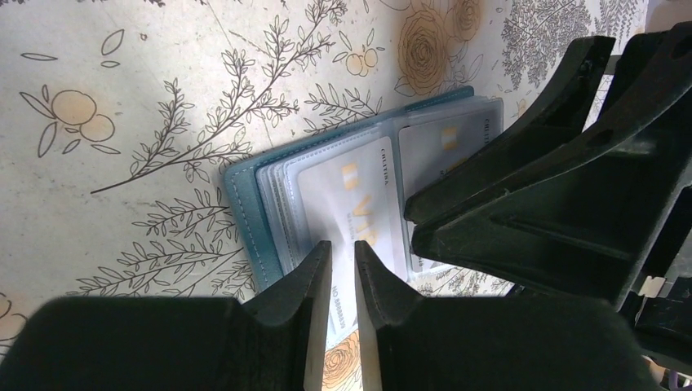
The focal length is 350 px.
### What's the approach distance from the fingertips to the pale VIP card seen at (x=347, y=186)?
Looks like 0.9 in.

